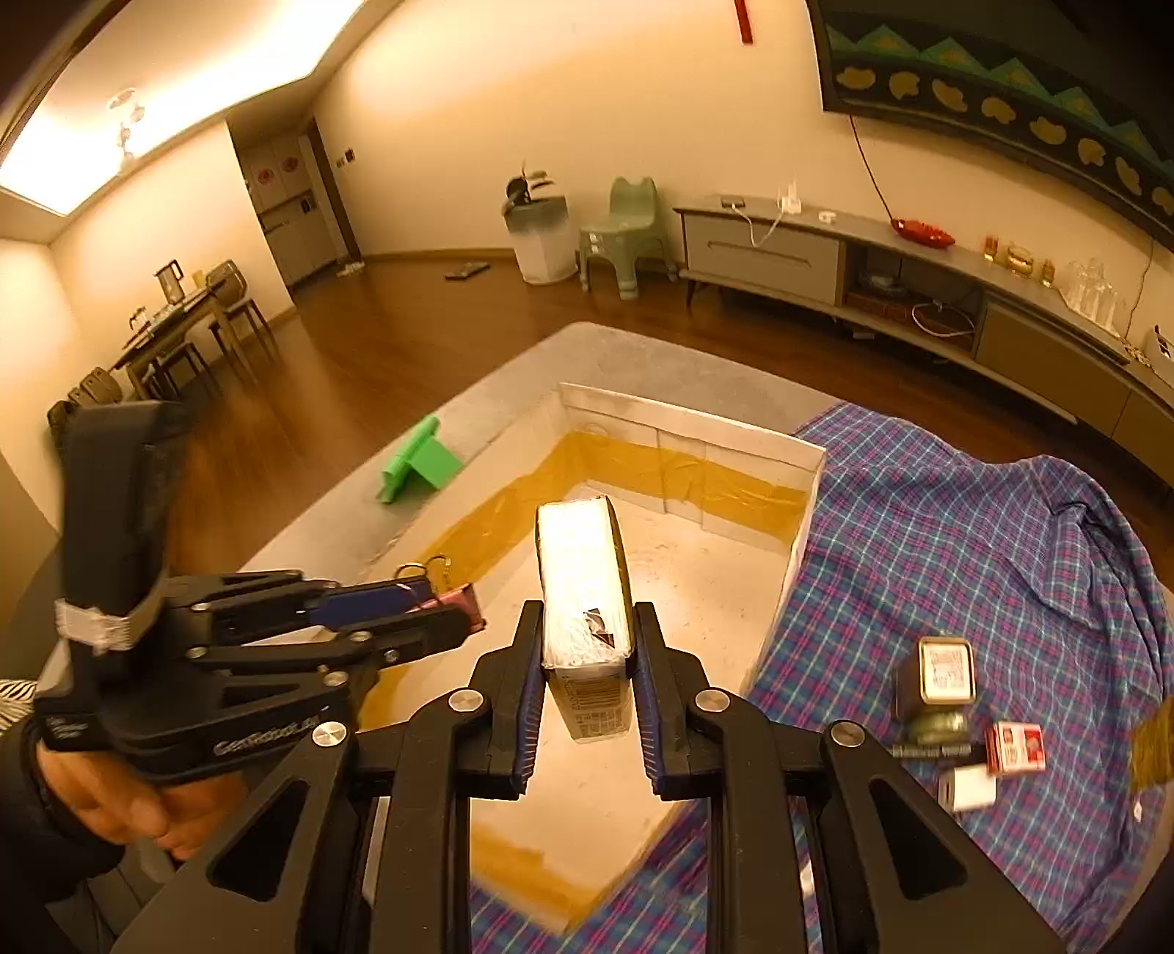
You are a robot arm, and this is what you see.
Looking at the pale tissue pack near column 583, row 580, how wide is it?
22 millimeters.

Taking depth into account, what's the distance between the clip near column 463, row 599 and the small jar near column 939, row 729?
293 millimeters.

